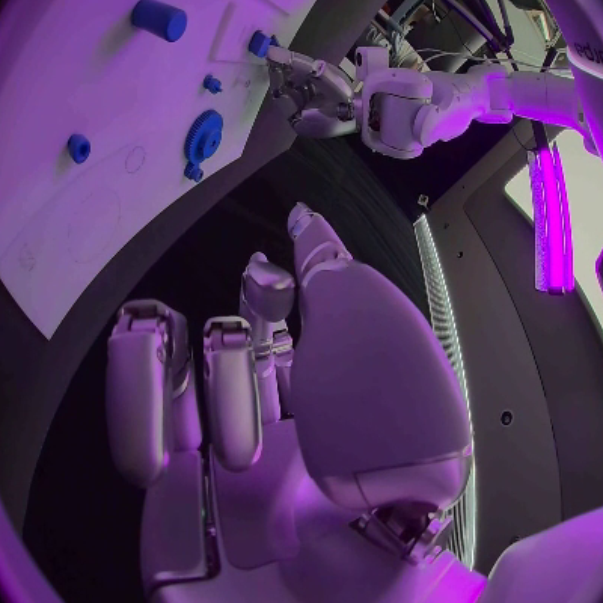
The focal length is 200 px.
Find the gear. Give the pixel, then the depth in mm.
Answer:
(204, 137), 201 mm

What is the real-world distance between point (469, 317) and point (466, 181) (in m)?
1.642

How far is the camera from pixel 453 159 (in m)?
1.957

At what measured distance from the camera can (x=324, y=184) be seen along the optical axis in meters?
1.395

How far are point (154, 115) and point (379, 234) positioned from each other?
177.9 centimetres

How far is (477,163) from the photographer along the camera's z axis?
1.836m

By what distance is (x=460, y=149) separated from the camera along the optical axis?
1.857m

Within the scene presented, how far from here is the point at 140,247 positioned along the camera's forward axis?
9.75 inches

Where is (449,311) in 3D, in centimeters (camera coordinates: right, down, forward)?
(138.1, 7.7, 158.5)

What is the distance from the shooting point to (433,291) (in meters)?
1.850

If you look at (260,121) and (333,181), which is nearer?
(260,121)

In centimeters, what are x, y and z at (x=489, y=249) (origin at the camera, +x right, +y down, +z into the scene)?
(176.4, -39.2, 138.7)

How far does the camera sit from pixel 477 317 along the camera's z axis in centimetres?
130.5

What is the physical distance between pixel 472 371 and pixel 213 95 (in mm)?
1823

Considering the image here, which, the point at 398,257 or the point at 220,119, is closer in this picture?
the point at 220,119

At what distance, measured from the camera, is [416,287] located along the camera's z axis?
182.4 centimetres

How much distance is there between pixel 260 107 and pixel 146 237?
271mm

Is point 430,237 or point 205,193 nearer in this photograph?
point 205,193
